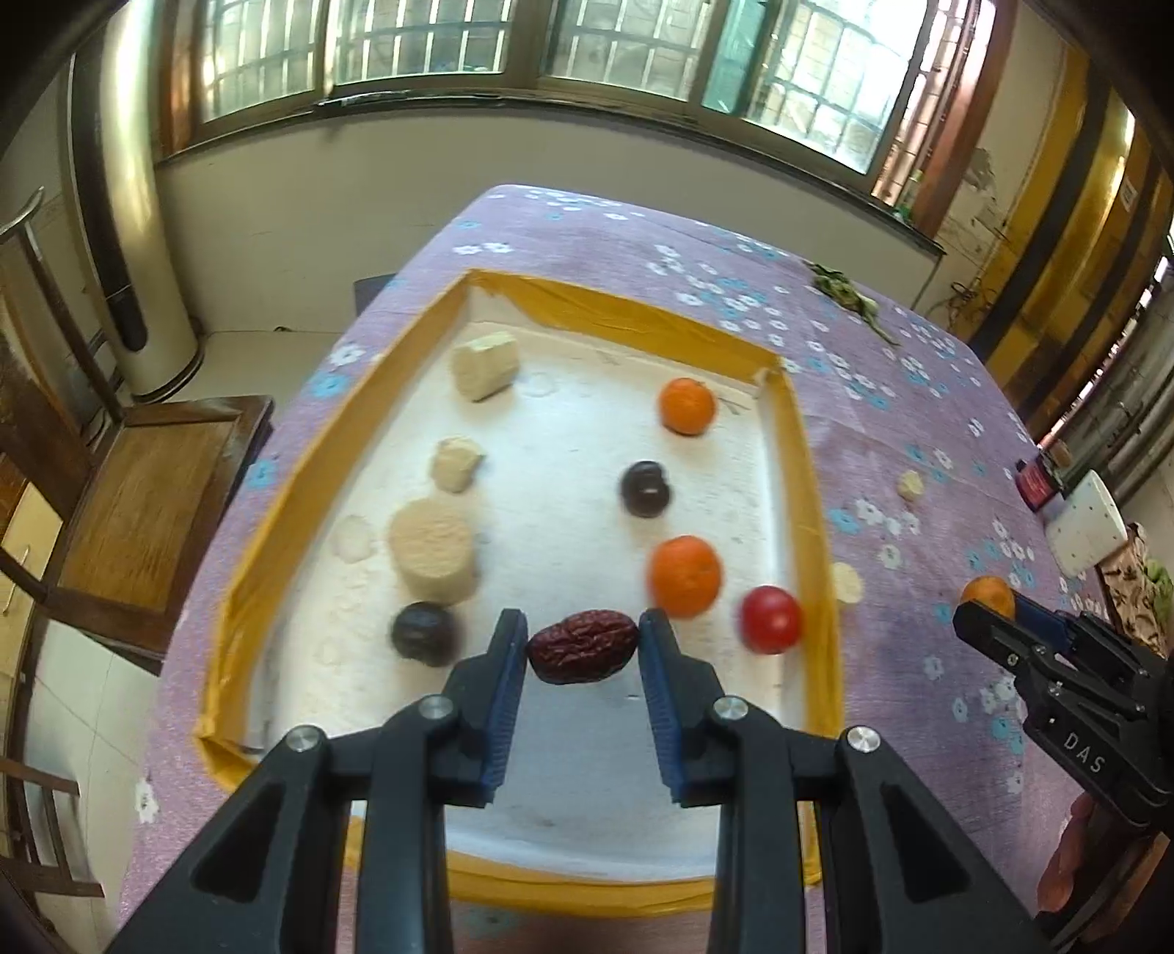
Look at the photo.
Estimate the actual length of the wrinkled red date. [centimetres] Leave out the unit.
2.9

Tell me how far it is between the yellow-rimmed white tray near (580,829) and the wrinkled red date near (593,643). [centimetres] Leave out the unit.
8.9

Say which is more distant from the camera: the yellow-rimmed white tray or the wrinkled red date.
yellow-rimmed white tray

